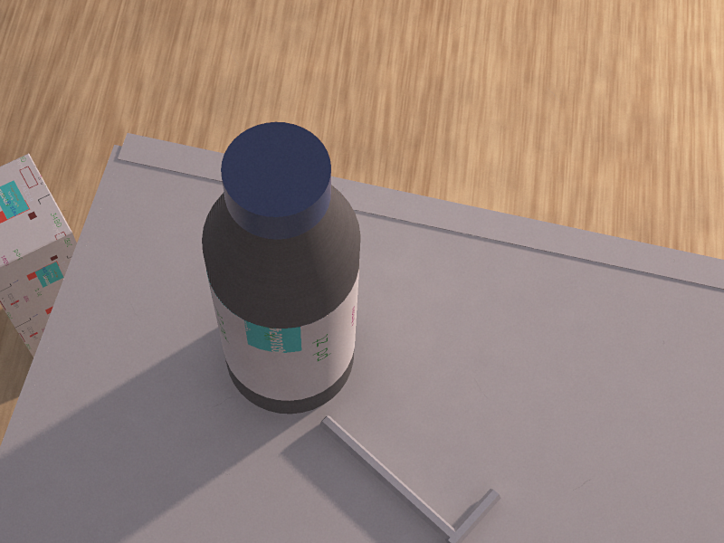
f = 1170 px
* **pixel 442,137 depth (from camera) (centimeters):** 109.0
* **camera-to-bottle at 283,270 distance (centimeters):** 33.4
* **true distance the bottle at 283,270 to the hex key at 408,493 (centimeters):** 11.9
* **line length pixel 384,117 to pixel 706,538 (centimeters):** 73.2
